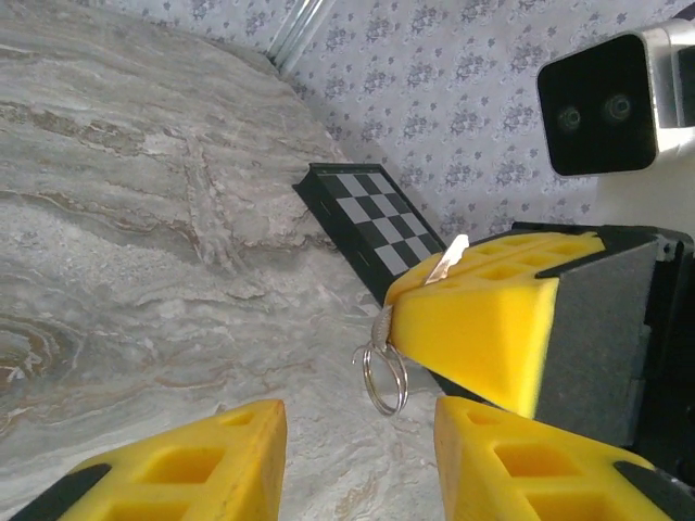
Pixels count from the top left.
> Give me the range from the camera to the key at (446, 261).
11.9 centimeters.
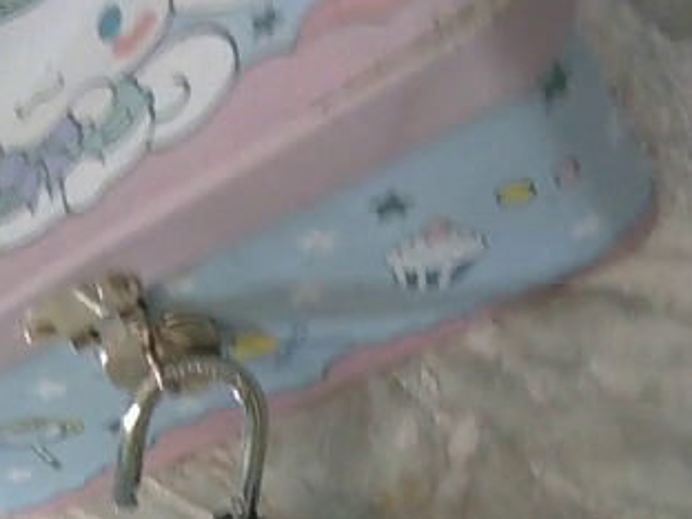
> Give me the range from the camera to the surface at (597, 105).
13.0 centimeters.
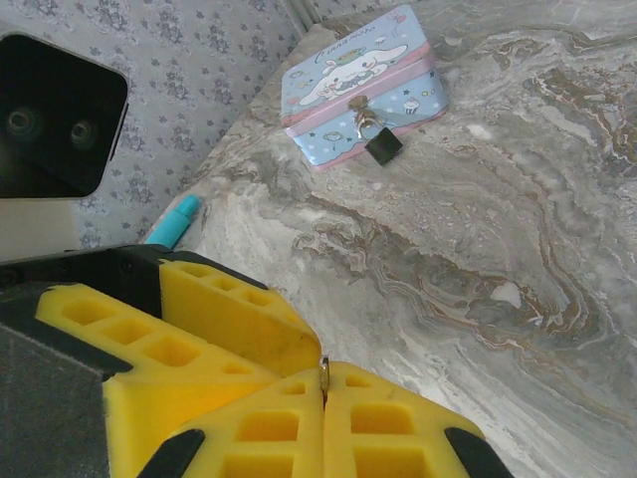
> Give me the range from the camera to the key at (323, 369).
8.6 centimeters.
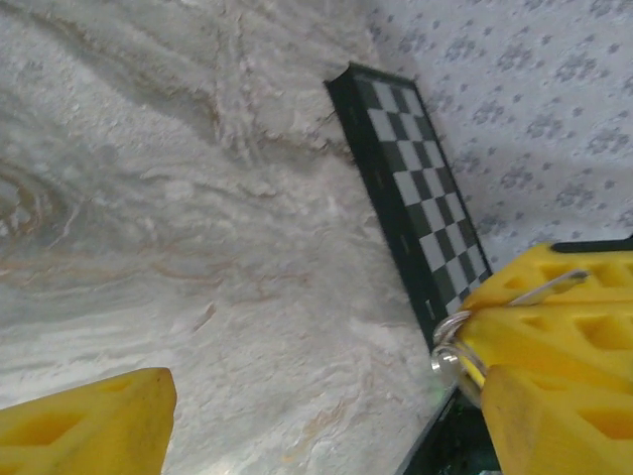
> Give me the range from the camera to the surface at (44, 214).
21.6 centimeters.
